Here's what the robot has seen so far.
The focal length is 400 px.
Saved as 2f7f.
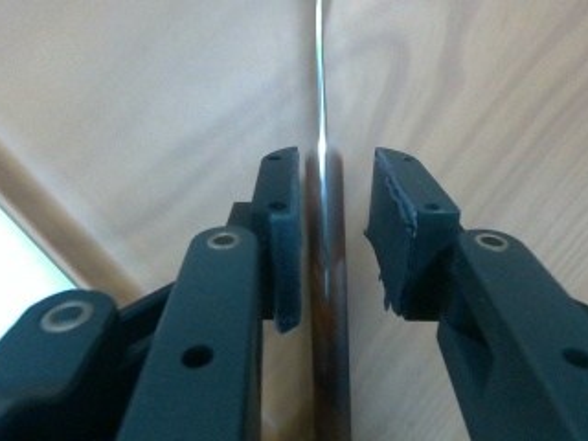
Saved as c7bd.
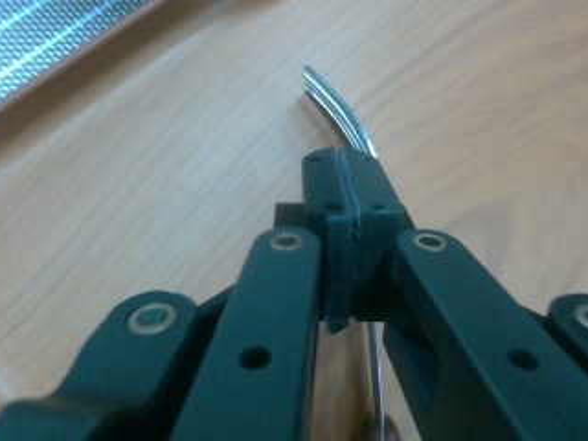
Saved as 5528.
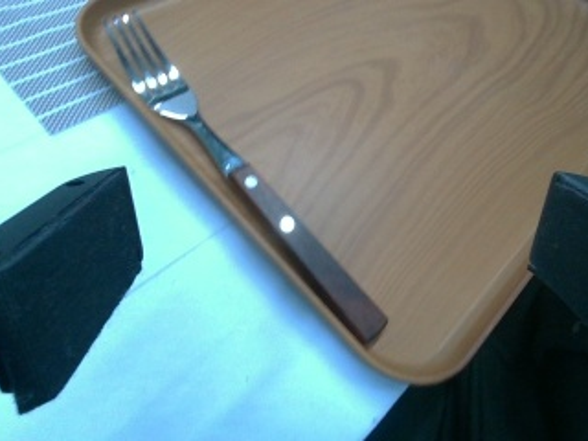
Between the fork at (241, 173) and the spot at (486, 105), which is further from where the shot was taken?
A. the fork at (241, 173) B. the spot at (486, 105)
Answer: B
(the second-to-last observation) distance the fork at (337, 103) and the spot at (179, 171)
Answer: 2 in
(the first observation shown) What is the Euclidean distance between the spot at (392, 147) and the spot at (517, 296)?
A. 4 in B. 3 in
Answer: B
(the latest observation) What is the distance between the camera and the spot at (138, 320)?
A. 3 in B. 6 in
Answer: B
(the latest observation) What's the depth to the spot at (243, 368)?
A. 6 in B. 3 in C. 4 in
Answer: A
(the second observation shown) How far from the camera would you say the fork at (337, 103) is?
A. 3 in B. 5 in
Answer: B
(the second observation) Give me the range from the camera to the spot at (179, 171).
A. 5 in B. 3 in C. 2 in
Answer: A
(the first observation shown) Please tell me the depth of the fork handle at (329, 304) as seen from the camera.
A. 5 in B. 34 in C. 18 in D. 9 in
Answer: A
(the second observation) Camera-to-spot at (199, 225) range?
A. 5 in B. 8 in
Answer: A
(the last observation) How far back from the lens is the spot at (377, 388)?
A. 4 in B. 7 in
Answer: B
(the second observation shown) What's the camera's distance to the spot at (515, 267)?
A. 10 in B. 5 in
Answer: B
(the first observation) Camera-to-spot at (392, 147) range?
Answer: 5 in
